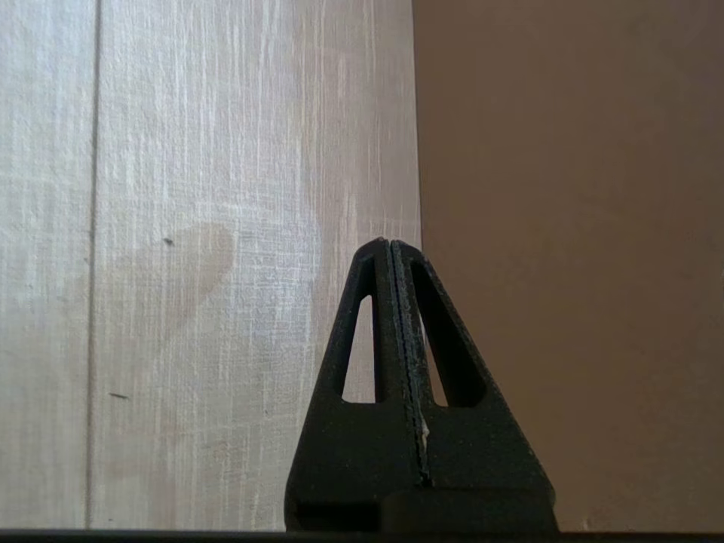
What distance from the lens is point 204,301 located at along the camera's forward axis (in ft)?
0.511

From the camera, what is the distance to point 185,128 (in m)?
0.150

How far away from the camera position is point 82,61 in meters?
0.133

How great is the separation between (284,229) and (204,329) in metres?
0.044

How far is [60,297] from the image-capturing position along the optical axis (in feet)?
0.433

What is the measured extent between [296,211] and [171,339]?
0.061 m

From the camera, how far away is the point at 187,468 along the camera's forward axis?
15.5 centimetres

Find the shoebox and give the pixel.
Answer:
(580, 227)

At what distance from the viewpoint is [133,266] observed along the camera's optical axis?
14.3cm

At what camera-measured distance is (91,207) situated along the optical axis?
0.136 m

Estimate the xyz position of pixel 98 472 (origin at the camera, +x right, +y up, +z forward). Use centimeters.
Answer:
(-7.8, -5.9, 13.9)

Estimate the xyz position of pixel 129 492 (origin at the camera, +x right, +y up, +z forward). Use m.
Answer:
(-0.071, -0.068, 0.145)

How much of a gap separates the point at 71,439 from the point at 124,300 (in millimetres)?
42

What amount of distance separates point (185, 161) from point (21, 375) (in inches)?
3.00

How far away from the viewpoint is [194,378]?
0.507 feet

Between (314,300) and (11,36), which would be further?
(314,300)
